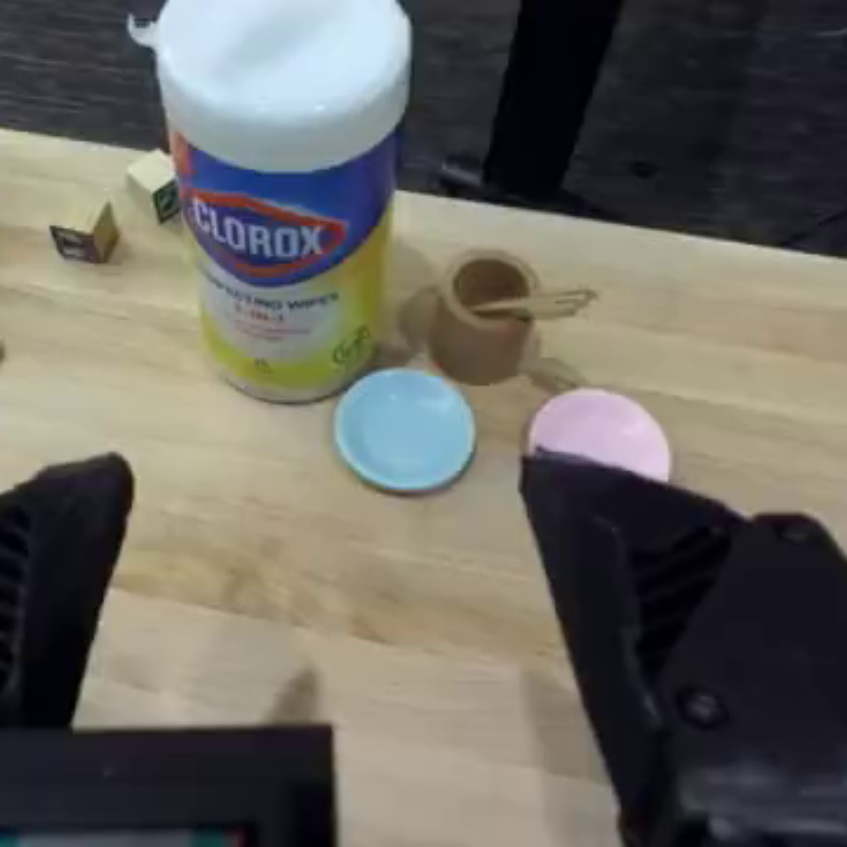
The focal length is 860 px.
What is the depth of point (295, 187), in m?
0.36
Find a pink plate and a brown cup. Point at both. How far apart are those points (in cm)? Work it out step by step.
Pink plate: pixel (589, 424), depth ≈ 49.7 cm
Brown cup: pixel (481, 342), depth ≈ 48.3 cm
Difference in the image plane ≈ 8.0 cm
Depth difference = 49.7 − 48.3 = 1.4 cm
Distance = √(difference in the image plane² + depth difference²) = √(8.0² + 1.4²) = 8.1 cm
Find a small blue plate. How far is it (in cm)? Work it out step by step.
Location: (408, 431)
Edges: (335, 431), (474, 431)
Apparent size = 474 − 335 = 139 px
True size ≈ 7.8 cm
Distance from the camera = focal length × true size / apparent size = 860 × 7.8 / 139 = 48.3 cm
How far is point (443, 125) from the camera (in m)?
1.93
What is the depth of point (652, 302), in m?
0.55
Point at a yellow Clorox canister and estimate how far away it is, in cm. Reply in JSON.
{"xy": [281, 69], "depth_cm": 34.1}
